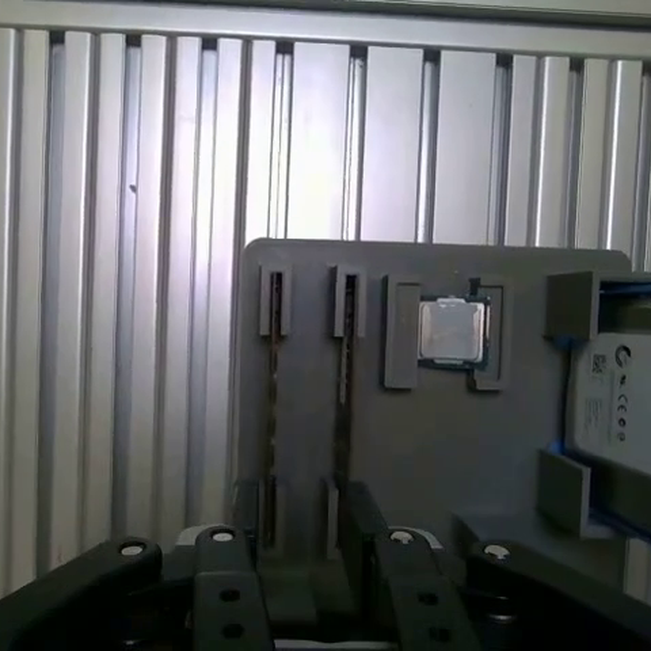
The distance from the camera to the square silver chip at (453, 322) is 10.7 in.
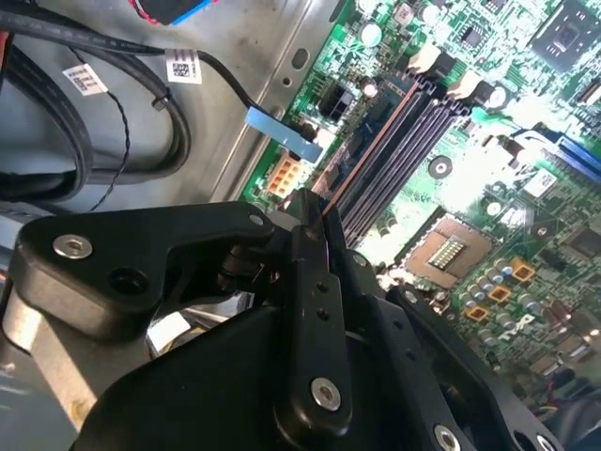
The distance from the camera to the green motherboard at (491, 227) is 8.0 in.
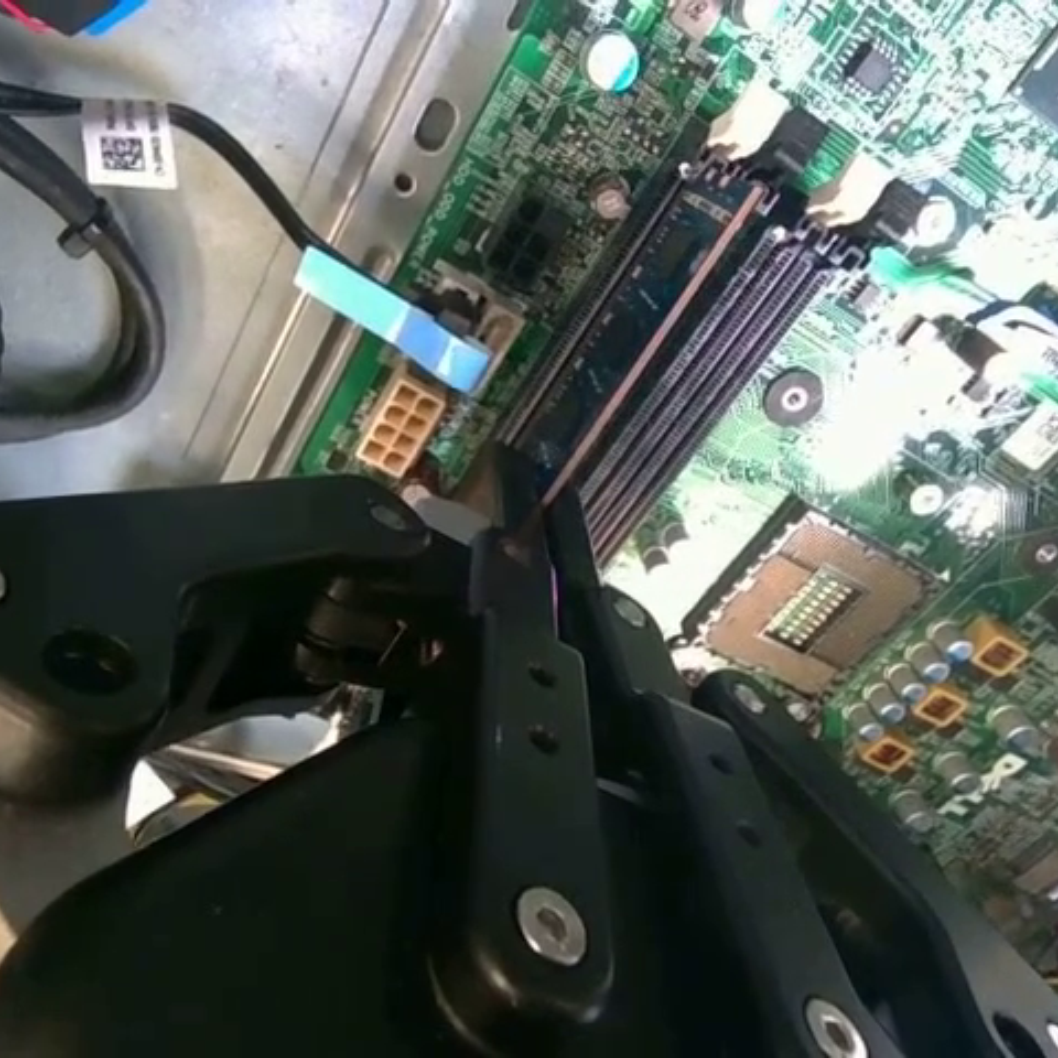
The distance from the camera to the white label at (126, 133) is 5.3 in.
